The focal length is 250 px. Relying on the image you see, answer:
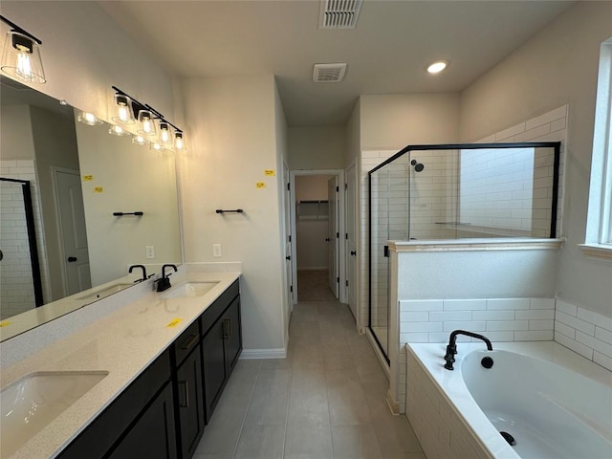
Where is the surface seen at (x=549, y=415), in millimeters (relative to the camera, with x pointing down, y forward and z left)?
(1104, 1471, -1445)

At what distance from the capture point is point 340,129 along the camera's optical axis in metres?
3.79

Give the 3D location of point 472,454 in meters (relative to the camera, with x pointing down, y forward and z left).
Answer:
(0.98, 1.07, -0.72)

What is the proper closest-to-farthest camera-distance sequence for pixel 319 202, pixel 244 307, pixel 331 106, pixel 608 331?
pixel 608 331, pixel 244 307, pixel 331 106, pixel 319 202

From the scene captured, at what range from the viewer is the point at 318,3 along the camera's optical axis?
60.2 inches

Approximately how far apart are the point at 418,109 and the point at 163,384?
3.28m

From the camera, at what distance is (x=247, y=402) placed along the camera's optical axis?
6.42 ft

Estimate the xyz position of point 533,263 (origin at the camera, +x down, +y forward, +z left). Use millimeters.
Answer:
(241, 1756, -1610)

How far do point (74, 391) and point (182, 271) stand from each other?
4.75 feet

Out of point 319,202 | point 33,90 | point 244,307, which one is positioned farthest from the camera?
point 319,202

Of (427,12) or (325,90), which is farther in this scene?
(325,90)

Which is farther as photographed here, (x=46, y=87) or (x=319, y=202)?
(x=319, y=202)

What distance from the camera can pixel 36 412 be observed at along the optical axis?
0.90 meters

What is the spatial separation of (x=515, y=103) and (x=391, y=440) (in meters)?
2.74

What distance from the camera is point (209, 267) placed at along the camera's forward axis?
2.44 metres

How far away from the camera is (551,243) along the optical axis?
1.72 m

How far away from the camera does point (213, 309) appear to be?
1802mm

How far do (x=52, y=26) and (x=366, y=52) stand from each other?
198 cm

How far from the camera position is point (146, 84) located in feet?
6.47

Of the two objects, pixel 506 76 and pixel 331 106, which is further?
pixel 331 106

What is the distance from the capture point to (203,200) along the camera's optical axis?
2385 mm

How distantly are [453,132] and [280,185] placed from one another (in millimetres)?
2081

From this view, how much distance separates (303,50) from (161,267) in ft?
6.94
